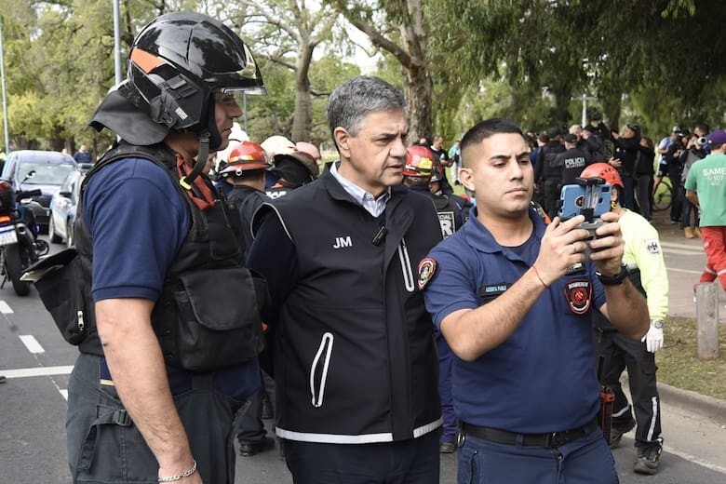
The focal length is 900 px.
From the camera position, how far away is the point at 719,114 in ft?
104

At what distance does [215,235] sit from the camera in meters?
2.39

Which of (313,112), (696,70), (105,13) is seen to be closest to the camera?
(696,70)

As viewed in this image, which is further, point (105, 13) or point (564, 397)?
point (105, 13)

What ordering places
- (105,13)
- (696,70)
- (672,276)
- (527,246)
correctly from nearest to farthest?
(527,246)
(672,276)
(696,70)
(105,13)

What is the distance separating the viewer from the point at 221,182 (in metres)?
7.54

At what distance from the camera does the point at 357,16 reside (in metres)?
22.5

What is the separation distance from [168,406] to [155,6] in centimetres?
3636

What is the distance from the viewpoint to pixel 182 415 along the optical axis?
2369mm

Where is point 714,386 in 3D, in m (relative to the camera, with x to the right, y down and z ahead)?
(2.70, 1.11, 6.93)

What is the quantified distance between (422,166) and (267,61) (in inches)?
1353

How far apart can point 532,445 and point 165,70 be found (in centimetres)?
154

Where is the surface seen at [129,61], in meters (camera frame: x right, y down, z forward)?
(-0.67, -0.51, 2.58)

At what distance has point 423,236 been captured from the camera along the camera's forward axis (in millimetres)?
3160

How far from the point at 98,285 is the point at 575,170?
14.5 meters

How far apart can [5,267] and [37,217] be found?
7795 millimetres

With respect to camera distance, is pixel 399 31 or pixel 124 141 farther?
pixel 399 31

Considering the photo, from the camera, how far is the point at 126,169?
2268 millimetres

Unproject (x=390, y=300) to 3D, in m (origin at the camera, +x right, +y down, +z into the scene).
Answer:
(0.09, 0.19, 2.94)

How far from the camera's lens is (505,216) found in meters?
2.92

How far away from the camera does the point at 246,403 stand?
2.58 metres

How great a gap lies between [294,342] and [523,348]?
775 millimetres

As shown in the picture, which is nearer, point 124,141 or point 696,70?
point 124,141
